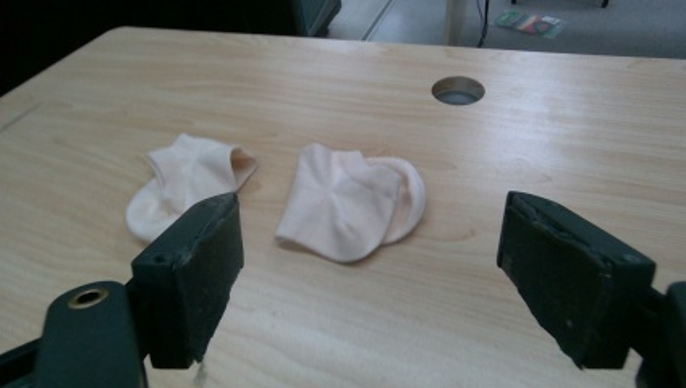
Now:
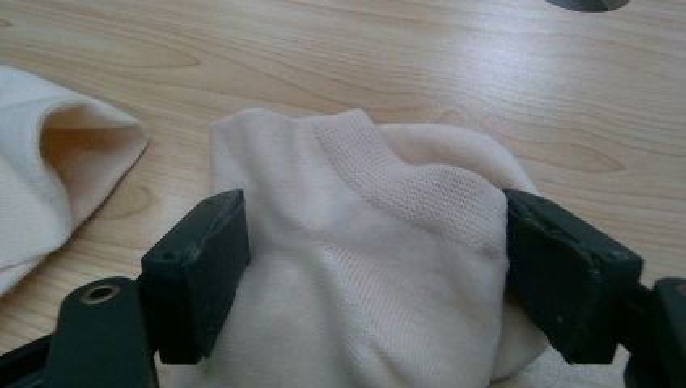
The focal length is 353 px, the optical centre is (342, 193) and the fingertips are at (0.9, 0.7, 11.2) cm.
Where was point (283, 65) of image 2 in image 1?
[314, 134]
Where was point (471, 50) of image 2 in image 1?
[400, 124]
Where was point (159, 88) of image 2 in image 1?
[259, 145]
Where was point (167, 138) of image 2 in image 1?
[264, 164]
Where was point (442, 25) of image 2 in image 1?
[388, 114]
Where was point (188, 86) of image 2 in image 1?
[273, 144]
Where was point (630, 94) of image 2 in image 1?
[466, 139]
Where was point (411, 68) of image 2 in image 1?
[372, 133]
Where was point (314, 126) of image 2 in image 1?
[339, 155]
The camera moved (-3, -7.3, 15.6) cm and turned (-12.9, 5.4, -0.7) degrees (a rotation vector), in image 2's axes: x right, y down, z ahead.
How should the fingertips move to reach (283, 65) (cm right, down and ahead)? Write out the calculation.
In image 1: (314, 134)
Lens distortion: small
With the camera's turn undone = (314, 134) rotated by (12.9, -5.4, 0.7) degrees = (278, 46)
Disparity in y = 46 − 65 = -19 px
Pixels from centre = 46 − 193 = -147 px
Depth = (focal length × move down − pixels from centre × move ahead) / disparity = (353 × (-7.3) − (-147) × 15.6) / (-19) = (-2576.9 − (-2293.2)) / (-19) = -283.7 / (-19) = 14.9 cm
Right of the camera = (x − centre x) × depth / focal length = (283 − 342) × 14.9 / 353 = -2.5 cm
Down from the camera = (y − centre y) × depth / focal length = (65 − 193) × 14.9 / 353 = -5.4 cm
From the fingertips = (right, down, depth) − fingertips = (-2.5, -5.4, 14.9) − (0.9, 0.7, 11.2) = (-3.4, -6.1, 3.7) cm
Between the fingers? no
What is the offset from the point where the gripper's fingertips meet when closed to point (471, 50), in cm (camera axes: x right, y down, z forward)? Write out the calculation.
In image 1: (400, 124)
Lens distortion: small
With the camera's turn undone = (400, 124) rotated by (12.9, -5.4, 0.7) degrees = (370, 38)
Disparity in x = 370 − 471 = -101 px
Pixels from centre = 370 − 342 = 28 px
Depth = (focal length × move right − pixels from centre × move ahead) / disparity = (353 × (-3) − 28 × 15.6) / (-101) = (-1059 − 436.8) / (-101) = -1495.8 / (-101) = 14.8 cm
Right of the camera = (x − centre x) × depth / focal length = (471 − 342) × 14.8 / 353 = 5.4 cm
Down from the camera = (y − centre y) × depth / focal length = (50 − 193) × 14.8 / 353 = -6.0 cm
From the fingertips = (right, down, depth) − fingertips = (5.4, -6.0, 14.8) − (0.9, 0.7, 11.2) = (4.5, -6.7, 3.6) cm
Between the fingers? no
